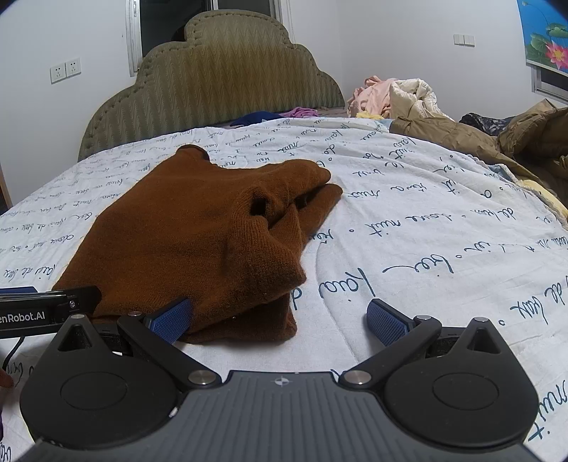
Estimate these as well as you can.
(1) How far back from the lens is the spot at pixel x=297, y=22?
Solution: 155.0 centimeters
(2) The spot at pixel x=118, y=136: more than 200 centimeters from the lens or not?
Solution: no
(3) What distance is the spot at pixel x=114, y=416 from the camera at?
Solution: 3.6 centimeters
(4) Guess how far the spot at pixel x=112, y=122 is from the lens.
Solution: 103.0 centimeters
(5) What's the 3D distance the spot at pixel x=112, y=122 to the spot at pixel x=118, y=136?
Solution: 8.1 centimeters
(6) By how much does the camera's distance to the spot at pixel x=431, y=87 exceed its distance to the spot at pixel x=224, y=29?
Solution: 35.8 centimeters
(7) How far does the spot at pixel x=491, y=150 lie from the point of view of this shot?
Solution: 33.4 centimeters
